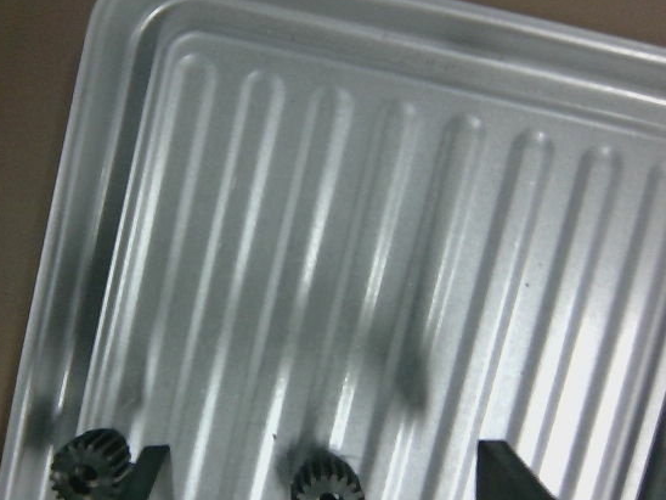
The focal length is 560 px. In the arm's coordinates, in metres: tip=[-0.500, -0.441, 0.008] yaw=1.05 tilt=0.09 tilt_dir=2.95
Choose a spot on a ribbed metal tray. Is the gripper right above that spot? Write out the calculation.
Ribbed metal tray: pixel (356, 215)
Spot straight below the gripper: (321, 460)
Offset right in the image ≈ 0.013 m
Offset up in the image ≈ 0.071 m
Image right, in the arm's axes = (cos(yaw), sin(yaw)) = (cos(1.05), sin(1.05)) = (0.498, 0.867)
Image up, in the arm's axes = (-sin(yaw), cos(yaw)) = (-0.867, 0.498)
Move = offset right × image right + offset up × image up = 0.013 × (0.498, 0.867) + 0.071 × (-0.867, 0.498) = (-0.055, 0.047) m
Target = tip + move = (-0.500, -0.441) + (-0.055, 0.047) = (-0.555, -0.394) m
Distance to move = √((-0.055)² + 0.047²) = 0.072 m
Lined up (within 0.02 m)? 0.072 ≥ 0.02, so no
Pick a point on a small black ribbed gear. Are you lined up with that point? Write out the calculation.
Small black ribbed gear: pixel (89, 467)
Spot straight below the gripper: (321, 460)
Offset right in the image ≈ -0.067 m
Offset up in the image ≈ 0.000 m
Image right, in the arm's axes = (cos(yaw), sin(yaw)) = (cos(1.05), sin(1.05)) = (0.498, 0.867)
Image up, in the arm's axes = (-sin(yaw), cos(yaw)) = (-0.867, 0.498)
Move = offset right × image right + offset up × image up = -0.067 × (0.498, 0.867) + 0.000 × (-0.867, 0.498) = (-0.033, -0.058) m
Target = tip + move = (-0.500, -0.441) + (-0.033, -0.058) = (-0.533, -0.499) m
Distance to move = √((-0.033)² + (-0.058)²) = 0.067 m
Lined up (within 0.02 m)? 0.067 ≥ 0.02, so no
